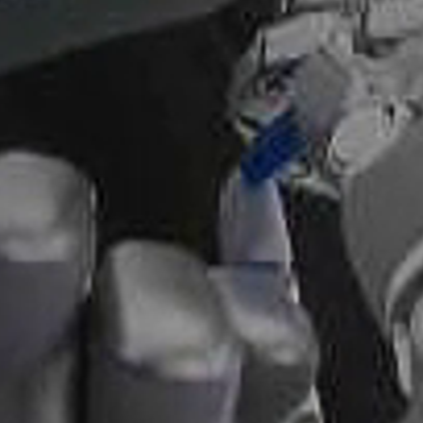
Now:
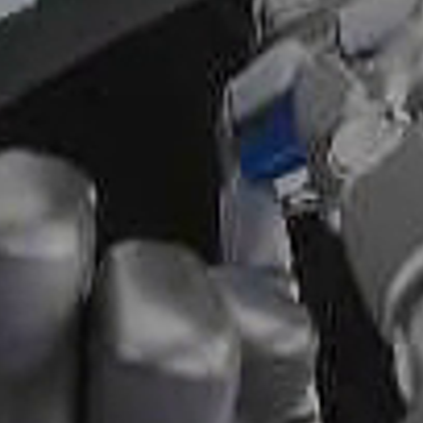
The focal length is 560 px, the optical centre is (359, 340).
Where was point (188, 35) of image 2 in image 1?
[178, 55]
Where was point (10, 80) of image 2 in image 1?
[10, 52]
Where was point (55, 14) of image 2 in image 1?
out of view
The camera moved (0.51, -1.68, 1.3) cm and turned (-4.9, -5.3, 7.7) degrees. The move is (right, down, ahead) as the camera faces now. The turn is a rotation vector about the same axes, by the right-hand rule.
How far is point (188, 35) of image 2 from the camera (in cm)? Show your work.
Match in image 1: (178, 55)
Lens distortion: too large to triangulate
Estimated depth ≈ 110.0 cm
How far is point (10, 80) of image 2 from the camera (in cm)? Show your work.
Match in image 1: (10, 52)
Lens distortion: too large to triangulate
Estimated depth ≈ 36.5 cm
